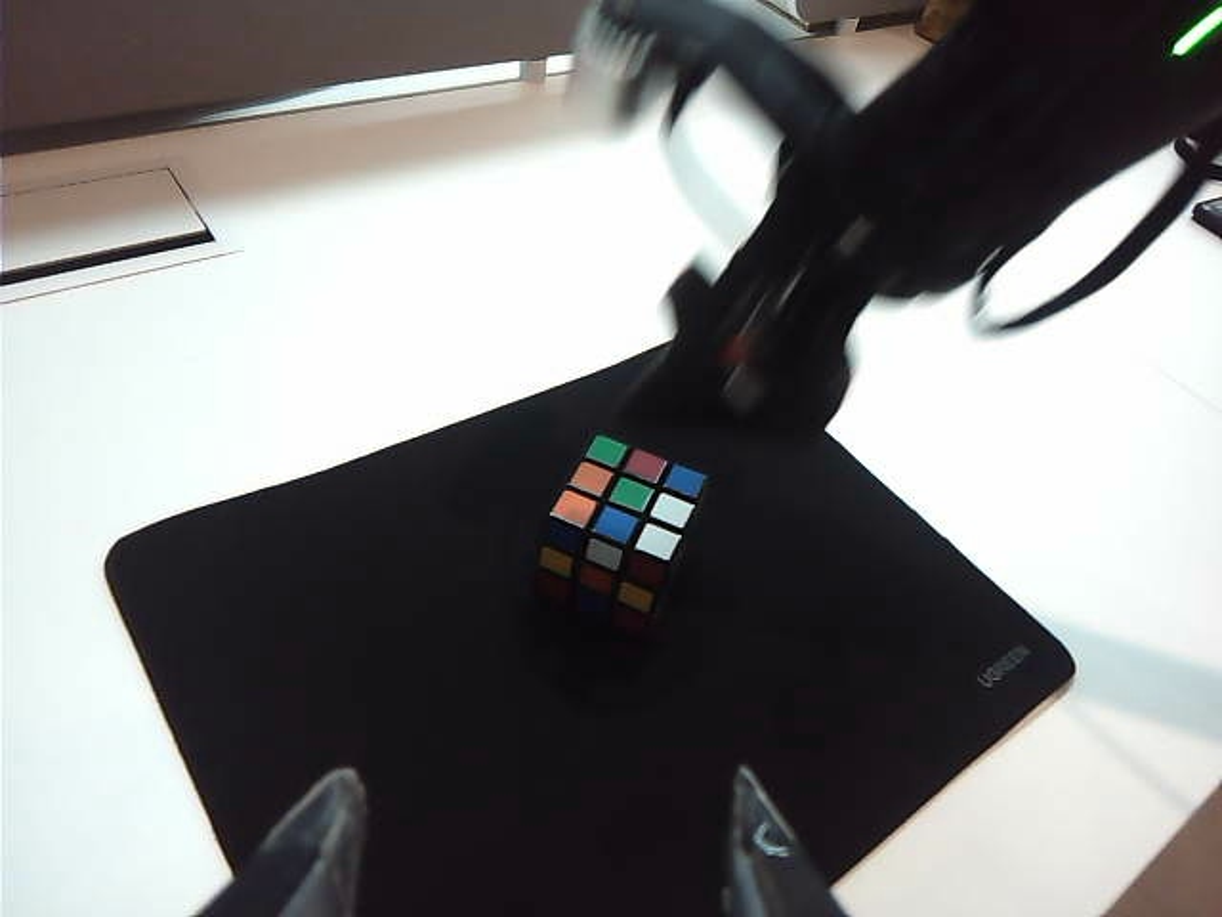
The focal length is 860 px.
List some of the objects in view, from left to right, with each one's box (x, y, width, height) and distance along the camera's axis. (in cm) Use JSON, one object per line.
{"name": "black mouse pad", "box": [107, 355, 966, 562], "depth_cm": 38.5}
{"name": "rubik's cube", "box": [537, 436, 169, 198], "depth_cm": 36.1}

